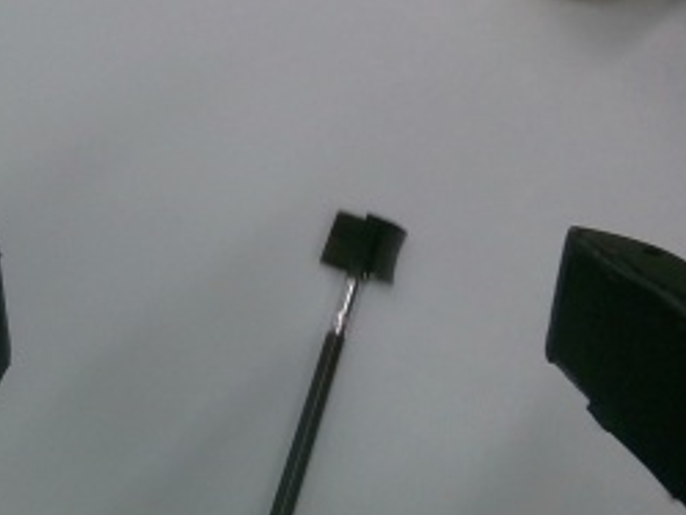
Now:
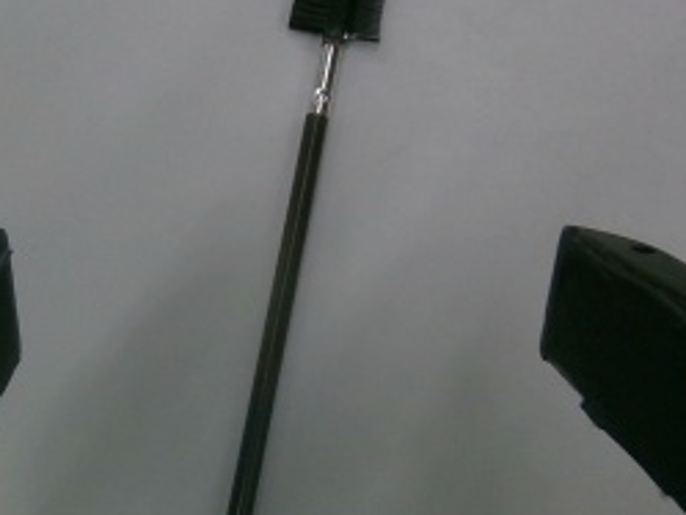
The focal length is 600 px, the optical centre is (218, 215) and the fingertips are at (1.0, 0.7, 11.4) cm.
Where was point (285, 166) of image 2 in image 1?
[305, 372]
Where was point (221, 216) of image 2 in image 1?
[244, 406]
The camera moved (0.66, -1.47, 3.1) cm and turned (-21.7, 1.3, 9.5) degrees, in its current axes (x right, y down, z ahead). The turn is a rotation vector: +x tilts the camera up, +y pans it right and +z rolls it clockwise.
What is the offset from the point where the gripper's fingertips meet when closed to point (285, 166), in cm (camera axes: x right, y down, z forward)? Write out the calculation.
In image 1: (305, 372)
Lens distortion: small
Corrected for the turn = (305, 372) rotated by (21.7, -1.3, -9.5) degrees = (295, 127)
Disparity in y = 127 - 166 = -39 px
Pixels from centre = 127 - 215 = -88 px
Depth = (focal length * move down - pixels from centre * move ahead) / disparity = (600 * (-1.47) - (-88) * 3.1) / (-39) = (-882 - (-272.8)) / (-39) = -609.2 / (-39) = 15.6 cm
Right of the camera = (x - centre x) * depth / focal length = (285 - 218) * 15.6 / 600 = 1.7 cm
Down from the camera = (y - centre y) * depth / focal length = (166 - 215) * 15.6 / 600 = -1.3 cm
From the fingertips = (right, down, depth) - fingertips = (1.7, -1.3, 15.6) - (1.0, 0.7, 11.4) = (0.7, -2.0, 4.2) cm
Would closing now pinch that exact spot? no
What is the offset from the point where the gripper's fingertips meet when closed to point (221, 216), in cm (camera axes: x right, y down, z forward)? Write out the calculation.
In image 1: (244, 406)
Lens distortion: small
Corrected for the turn = (244, 406) rotated by (21.7, -1.3, -9.5) degrees = (241, 168)
Disparity in y = 168 - 216 = -48 px
Pixels from centre = 168 - 215 = -47 px
Depth = (focal length * move down - pixels from centre * move ahead) / disparity = (600 * (-1.47) - (-47) * 3.1) / (-48) = (-882 - (-145.7)) / (-48) = -736.3 / (-48) = 15.3 cm
Right of the camera = (x - centre x) * depth / focal length = (221 - 218) * 15.3 / 600 = 0.1 cm
Down from the camera = (y - centre y) * depth / focal length = (216 - 215) * 15.3 / 600 = 0.0 cm
From the fingertips = (right, down, depth) - fingertips = (0.1, 0.0, 15.3) - (1.0, 0.7, 11.4) = (-0.9, -0.7, 3.9) cm
Would closing now pinch that exact spot? no
